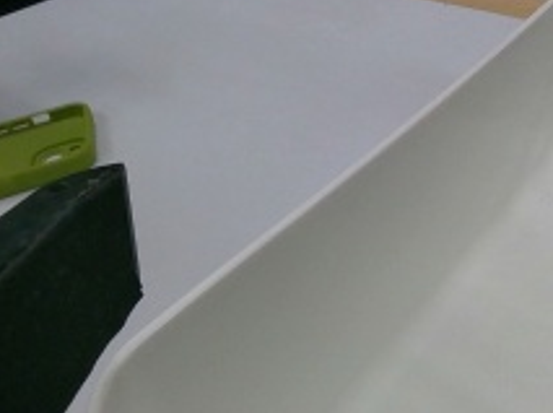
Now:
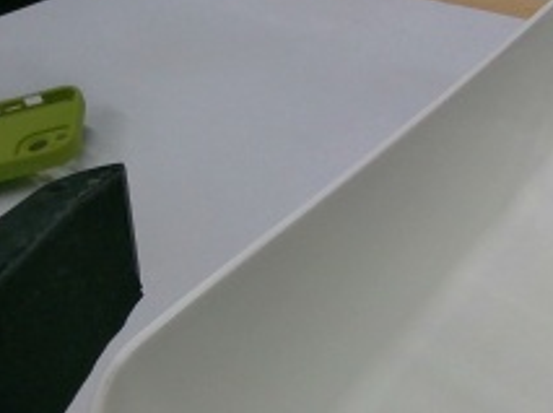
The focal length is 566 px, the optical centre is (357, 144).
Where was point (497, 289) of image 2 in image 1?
[496, 290]
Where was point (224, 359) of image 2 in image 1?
[222, 361]
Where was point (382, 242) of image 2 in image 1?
[381, 243]
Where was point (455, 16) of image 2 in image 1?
[454, 17]
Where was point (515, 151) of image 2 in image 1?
[514, 151]
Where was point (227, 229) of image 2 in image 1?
[225, 231]
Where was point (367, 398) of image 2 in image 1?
[366, 400]
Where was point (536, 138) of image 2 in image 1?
[535, 138]
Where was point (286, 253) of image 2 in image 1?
[285, 253]
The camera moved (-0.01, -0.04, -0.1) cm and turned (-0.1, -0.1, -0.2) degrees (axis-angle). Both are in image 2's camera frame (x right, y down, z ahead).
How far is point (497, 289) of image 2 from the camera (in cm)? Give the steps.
In image 1: (496, 290)
Lens distortion: small
With the camera's turn undone = (496, 290) rotated by (0.1, 0.1, 0.2) degrees = (496, 289)
Parallax in x = 496 − 497 = -1 px, too small to triangulate
Depth by eye ≈ 24.0 cm
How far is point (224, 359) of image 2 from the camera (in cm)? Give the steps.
In image 1: (222, 361)
Lens distortion: small
With the camera's turn undone = (222, 361) rotated by (0.1, 0.1, 0.2) degrees = (222, 359)
Parallax in x = 222 − 224 = -2 px, too small to triangulate
Depth by eye ≈ 14.7 cm
